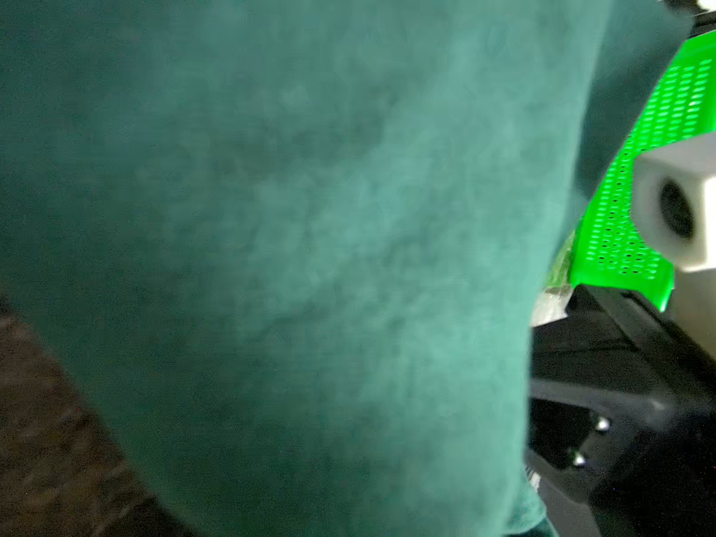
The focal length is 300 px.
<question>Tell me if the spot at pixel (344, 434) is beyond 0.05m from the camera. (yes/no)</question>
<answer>Yes.</answer>
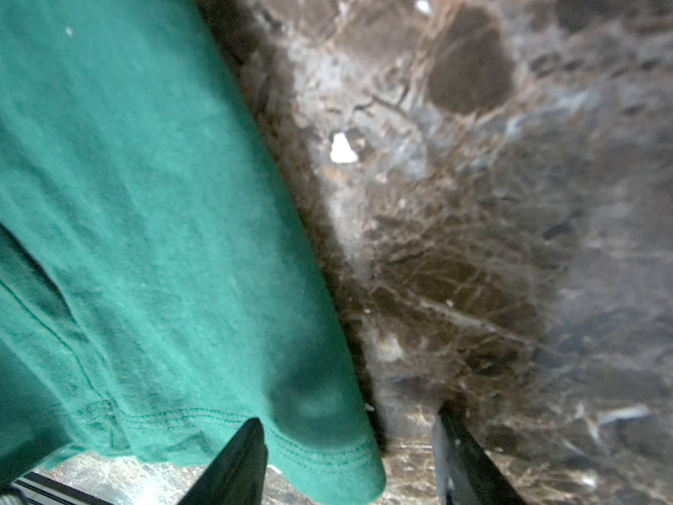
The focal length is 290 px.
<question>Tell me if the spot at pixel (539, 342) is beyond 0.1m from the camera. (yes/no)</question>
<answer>No.</answer>
